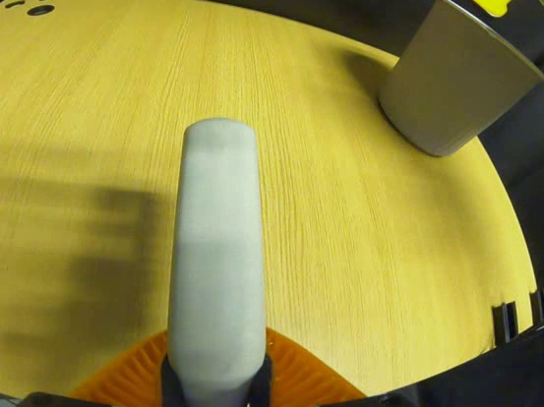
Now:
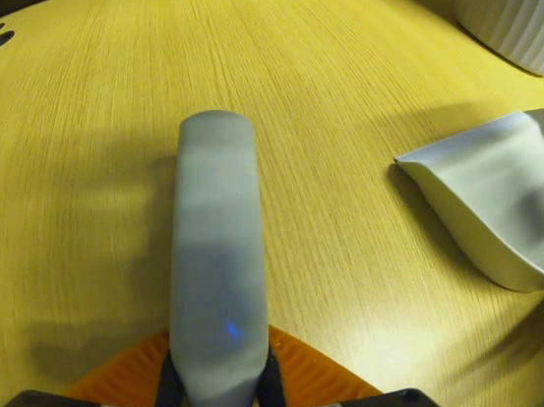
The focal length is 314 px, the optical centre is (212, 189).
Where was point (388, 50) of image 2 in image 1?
[290, 96]
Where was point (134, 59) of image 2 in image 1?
[122, 58]
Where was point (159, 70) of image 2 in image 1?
[134, 69]
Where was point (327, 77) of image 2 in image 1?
[230, 101]
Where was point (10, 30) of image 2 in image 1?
[51, 5]
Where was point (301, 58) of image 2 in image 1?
[222, 86]
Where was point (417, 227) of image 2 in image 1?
hidden
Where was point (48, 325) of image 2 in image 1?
[7, 181]
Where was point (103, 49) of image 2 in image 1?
[107, 45]
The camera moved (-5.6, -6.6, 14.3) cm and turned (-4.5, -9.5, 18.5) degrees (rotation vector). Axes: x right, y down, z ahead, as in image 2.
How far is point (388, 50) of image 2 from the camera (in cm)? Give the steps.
In image 1: (290, 96)
Lens distortion: too large to triangulate
Depth by eye ≈ 25.2 cm
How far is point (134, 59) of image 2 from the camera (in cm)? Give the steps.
In image 1: (122, 58)
Lens distortion: too large to triangulate
Depth by eye ≈ 26.6 cm
